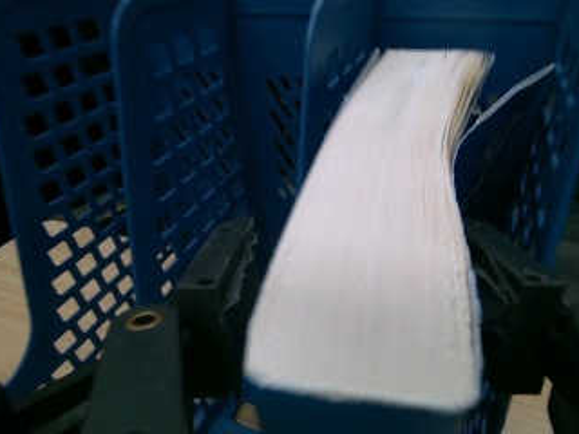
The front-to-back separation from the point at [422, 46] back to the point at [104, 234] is 88 millimetres.
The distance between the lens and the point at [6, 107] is 205 millimetres.
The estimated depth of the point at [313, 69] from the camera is 130 millimetres.
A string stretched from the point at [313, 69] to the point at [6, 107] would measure 167 millimetres.
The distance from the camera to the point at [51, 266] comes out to 243 millimetres.
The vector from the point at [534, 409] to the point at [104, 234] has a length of 336 millimetres.
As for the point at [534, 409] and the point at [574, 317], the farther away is the point at [534, 409].
